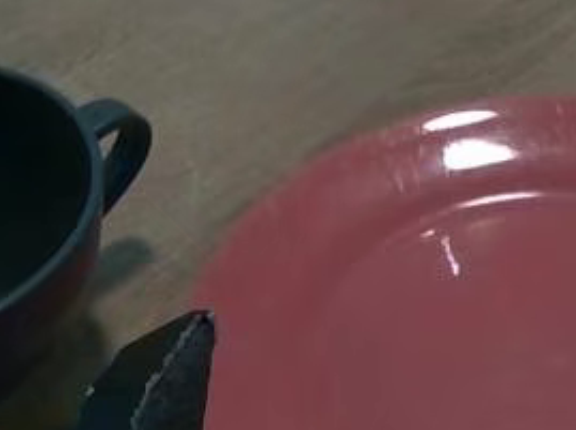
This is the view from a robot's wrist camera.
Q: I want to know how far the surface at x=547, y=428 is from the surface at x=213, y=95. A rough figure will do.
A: 18 centimetres.
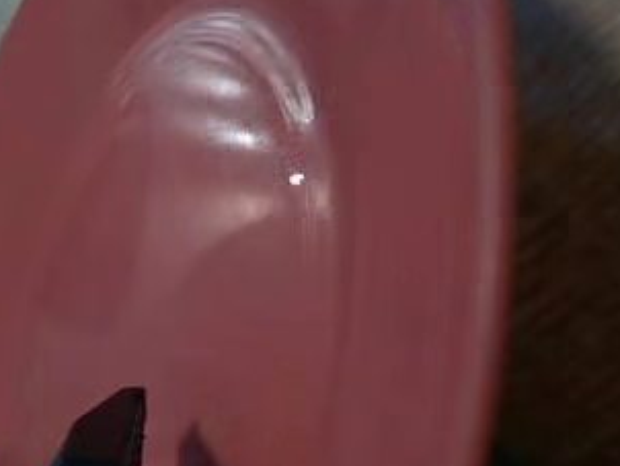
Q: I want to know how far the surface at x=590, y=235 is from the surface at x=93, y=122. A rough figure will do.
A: 13 centimetres.
